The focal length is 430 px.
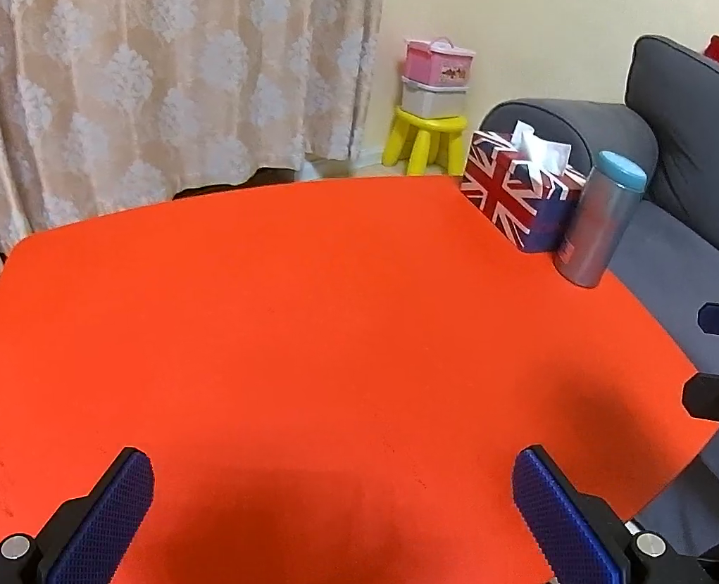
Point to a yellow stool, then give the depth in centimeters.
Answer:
[429,138], 159.4 centimeters

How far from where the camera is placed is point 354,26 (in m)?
1.19

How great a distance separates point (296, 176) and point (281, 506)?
137.9 centimetres

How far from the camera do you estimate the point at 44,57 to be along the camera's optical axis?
0.69 meters

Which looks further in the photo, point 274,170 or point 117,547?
point 274,170

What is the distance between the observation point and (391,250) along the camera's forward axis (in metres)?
0.48

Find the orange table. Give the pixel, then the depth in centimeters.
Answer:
(302,335), 36.4 centimeters

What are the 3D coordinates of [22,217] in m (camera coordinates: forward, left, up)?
(0.823, 0.823, 0.208)

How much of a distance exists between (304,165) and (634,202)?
4.217 ft

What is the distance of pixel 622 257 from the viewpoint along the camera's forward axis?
0.64 metres

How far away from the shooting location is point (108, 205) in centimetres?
105.5

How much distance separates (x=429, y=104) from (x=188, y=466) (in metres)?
1.51

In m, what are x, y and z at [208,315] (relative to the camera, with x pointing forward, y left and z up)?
(0.368, 0.133, -0.020)

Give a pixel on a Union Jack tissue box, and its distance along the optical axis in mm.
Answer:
(524, 188), 489 mm

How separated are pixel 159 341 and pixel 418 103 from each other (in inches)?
56.63

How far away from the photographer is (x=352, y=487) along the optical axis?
264 mm

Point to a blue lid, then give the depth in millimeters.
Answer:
[622,169], 388 millimeters

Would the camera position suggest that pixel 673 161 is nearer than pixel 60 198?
Yes

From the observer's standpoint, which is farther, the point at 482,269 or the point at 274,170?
the point at 274,170

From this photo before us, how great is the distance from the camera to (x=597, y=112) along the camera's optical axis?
2.268 feet

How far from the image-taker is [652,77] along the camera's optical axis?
79.3 cm
